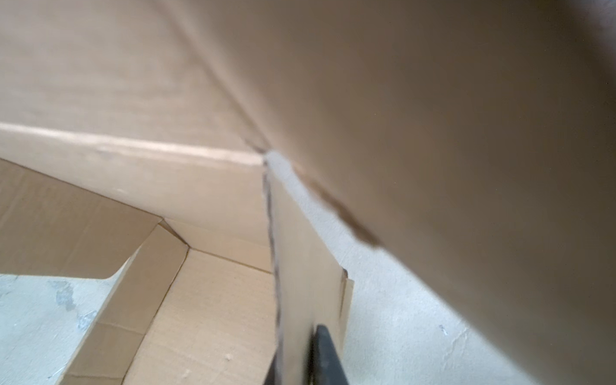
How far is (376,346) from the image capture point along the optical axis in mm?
216

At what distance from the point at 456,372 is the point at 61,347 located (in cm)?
30.5

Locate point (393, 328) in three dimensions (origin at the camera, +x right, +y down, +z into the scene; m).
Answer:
(0.062, 0.092, 0.219)

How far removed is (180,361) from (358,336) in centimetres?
13.4

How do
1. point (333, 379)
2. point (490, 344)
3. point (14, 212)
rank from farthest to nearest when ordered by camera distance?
point (490, 344), point (14, 212), point (333, 379)

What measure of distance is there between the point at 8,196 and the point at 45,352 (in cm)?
19.2

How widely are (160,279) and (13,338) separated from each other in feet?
0.473

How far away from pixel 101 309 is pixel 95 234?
60 millimetres

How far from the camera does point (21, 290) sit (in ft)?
0.894

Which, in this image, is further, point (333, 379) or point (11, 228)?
point (11, 228)

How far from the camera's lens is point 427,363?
0.208 m

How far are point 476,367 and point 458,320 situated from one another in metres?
0.027

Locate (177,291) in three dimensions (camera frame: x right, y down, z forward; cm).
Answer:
(-11.0, 7.6, 24.8)

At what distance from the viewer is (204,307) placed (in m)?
0.239

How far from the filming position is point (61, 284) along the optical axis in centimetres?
27.0

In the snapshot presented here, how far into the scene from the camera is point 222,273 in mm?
244

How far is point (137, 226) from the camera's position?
7.79 inches

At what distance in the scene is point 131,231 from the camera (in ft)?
0.643

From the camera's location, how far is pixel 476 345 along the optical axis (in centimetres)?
20.8

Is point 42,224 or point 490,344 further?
point 490,344

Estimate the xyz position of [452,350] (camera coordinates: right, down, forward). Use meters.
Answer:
(0.099, 0.101, 0.209)

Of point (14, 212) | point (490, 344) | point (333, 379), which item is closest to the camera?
point (333, 379)
